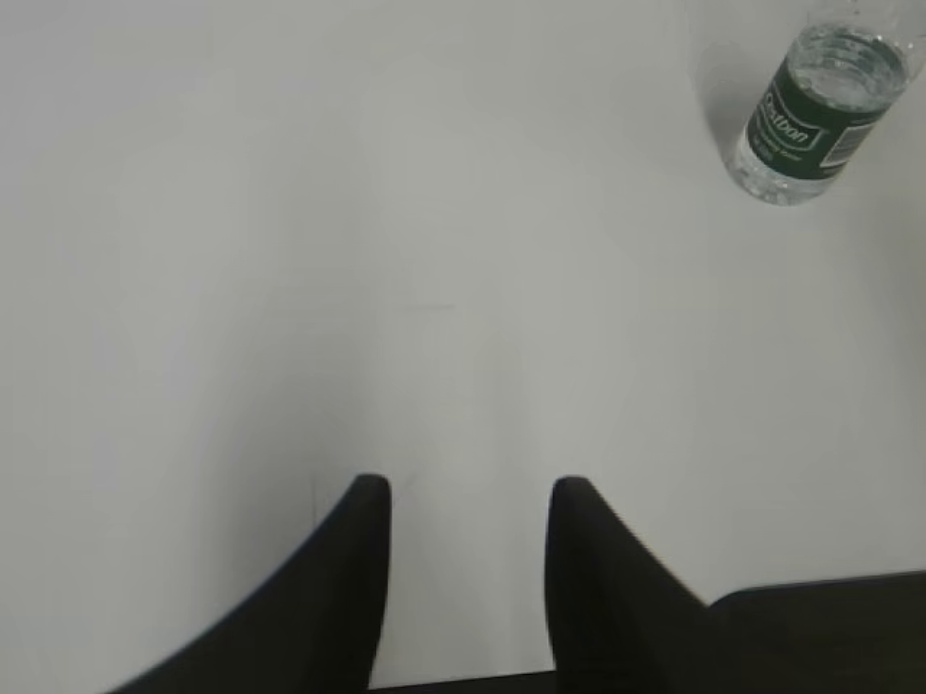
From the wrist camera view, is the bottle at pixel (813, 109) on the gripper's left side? no
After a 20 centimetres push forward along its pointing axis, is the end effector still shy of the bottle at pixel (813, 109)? yes
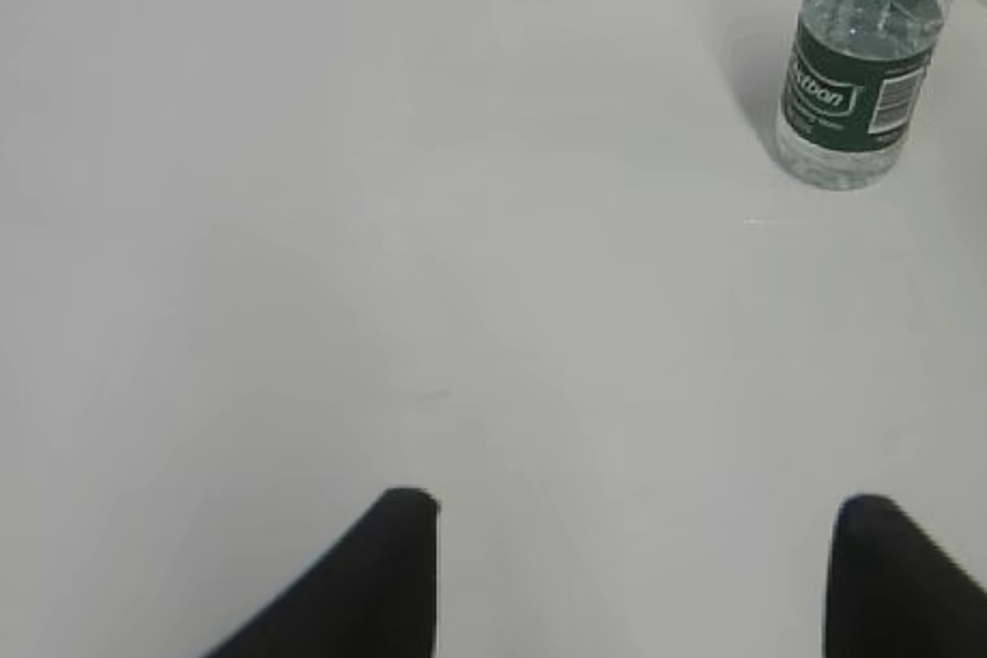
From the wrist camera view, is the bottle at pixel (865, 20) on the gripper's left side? no
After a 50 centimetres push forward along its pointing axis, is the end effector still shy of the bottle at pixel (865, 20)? no
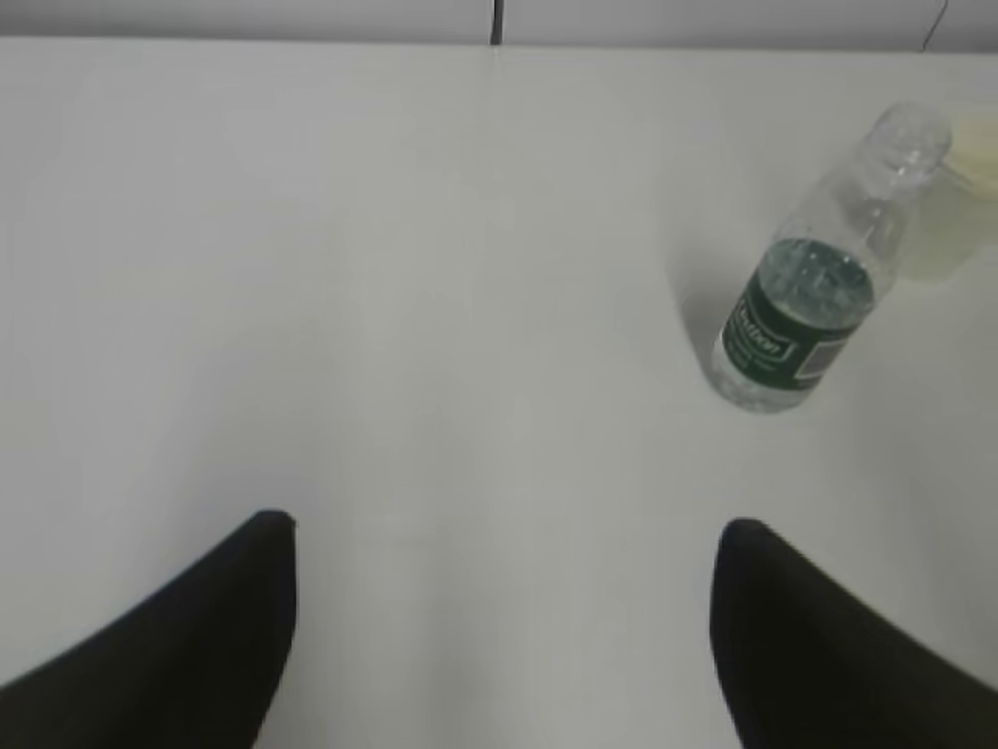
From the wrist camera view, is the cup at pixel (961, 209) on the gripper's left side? no
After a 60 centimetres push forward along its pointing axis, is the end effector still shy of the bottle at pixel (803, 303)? no
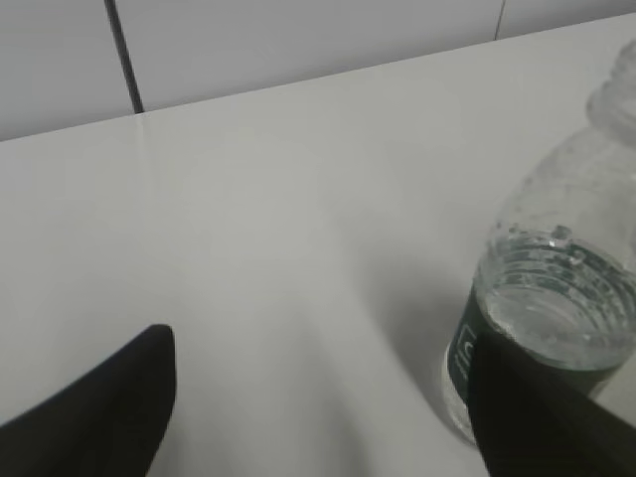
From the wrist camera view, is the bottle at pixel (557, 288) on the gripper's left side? no
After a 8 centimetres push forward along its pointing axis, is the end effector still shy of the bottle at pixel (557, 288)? no
